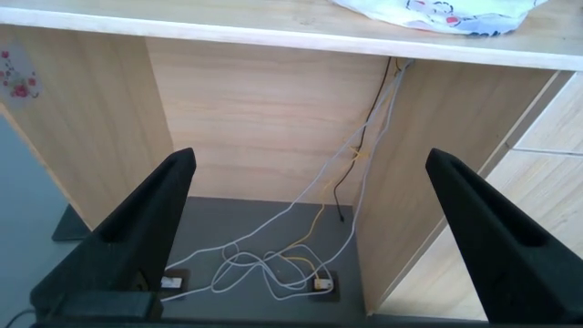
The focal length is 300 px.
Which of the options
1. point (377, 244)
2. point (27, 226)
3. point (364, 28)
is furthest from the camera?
point (27, 226)

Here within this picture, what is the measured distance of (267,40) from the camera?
14.32 inches

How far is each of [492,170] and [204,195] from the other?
1094 millimetres

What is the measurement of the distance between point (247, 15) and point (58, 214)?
4.200 ft

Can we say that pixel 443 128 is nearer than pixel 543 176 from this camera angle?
No

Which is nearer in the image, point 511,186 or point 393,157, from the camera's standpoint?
point 511,186

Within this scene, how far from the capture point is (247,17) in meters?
0.378

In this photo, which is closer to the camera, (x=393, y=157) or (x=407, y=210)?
(x=407, y=210)

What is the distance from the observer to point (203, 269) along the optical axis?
1150mm

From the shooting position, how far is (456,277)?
821 millimetres

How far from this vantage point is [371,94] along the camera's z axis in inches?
37.78

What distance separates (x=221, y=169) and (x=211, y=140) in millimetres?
152

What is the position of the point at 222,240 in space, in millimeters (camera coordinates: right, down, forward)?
(-263, 257, 1222)

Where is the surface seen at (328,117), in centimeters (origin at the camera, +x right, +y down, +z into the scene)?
(12.8, -19.3, 102.7)

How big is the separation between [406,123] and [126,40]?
2.483 ft

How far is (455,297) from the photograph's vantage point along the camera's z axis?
3.018ft

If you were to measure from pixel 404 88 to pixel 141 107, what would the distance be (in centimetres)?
74.1

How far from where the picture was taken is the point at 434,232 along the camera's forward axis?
0.680 meters

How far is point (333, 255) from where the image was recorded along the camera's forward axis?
1214 mm

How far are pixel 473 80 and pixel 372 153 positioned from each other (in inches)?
21.53

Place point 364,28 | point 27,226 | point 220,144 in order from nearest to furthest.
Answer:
point 364,28
point 220,144
point 27,226

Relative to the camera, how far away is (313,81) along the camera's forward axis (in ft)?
3.068

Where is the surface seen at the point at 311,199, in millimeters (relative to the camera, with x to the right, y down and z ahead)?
(91, 103, 1334)
